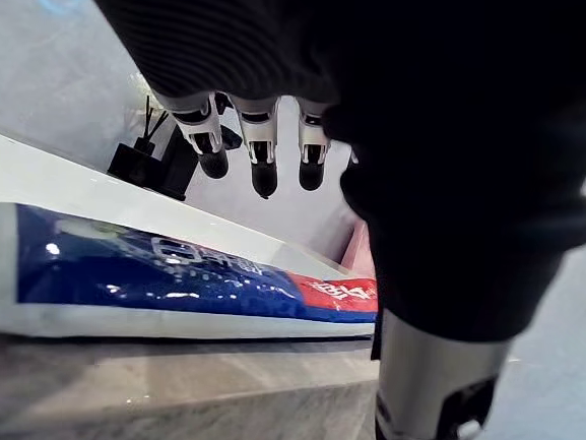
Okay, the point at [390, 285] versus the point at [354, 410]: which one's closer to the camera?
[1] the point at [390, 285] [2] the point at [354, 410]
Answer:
1
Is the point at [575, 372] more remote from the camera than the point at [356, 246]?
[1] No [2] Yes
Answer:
2
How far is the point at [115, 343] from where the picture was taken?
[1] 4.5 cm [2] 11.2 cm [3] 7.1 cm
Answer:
3
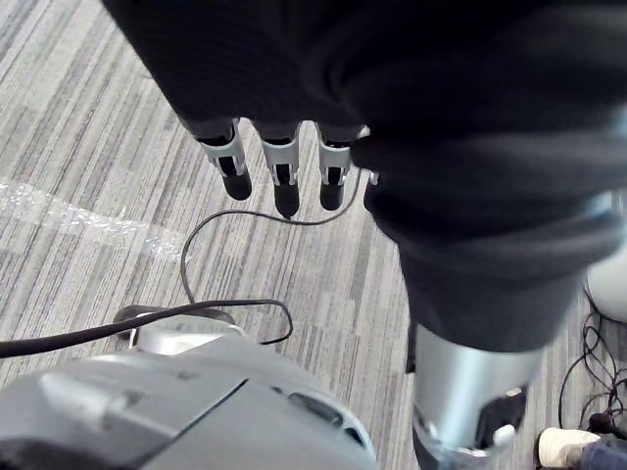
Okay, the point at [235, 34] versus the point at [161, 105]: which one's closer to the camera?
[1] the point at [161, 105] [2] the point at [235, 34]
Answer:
2
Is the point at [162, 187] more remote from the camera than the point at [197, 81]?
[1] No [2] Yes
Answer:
2
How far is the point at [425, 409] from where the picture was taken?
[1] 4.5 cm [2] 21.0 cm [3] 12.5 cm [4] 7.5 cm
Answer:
4
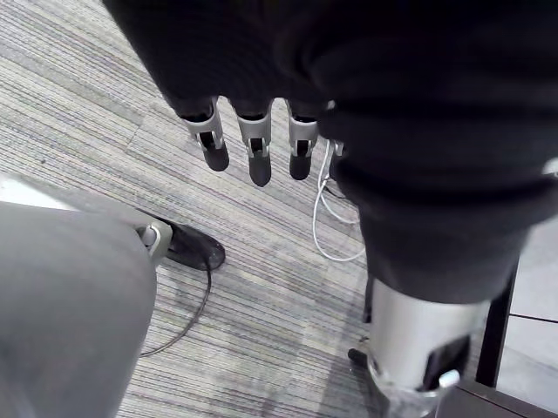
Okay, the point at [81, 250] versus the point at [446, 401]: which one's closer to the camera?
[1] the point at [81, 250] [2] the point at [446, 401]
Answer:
1
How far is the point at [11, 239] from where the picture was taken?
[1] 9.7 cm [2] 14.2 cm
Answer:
1
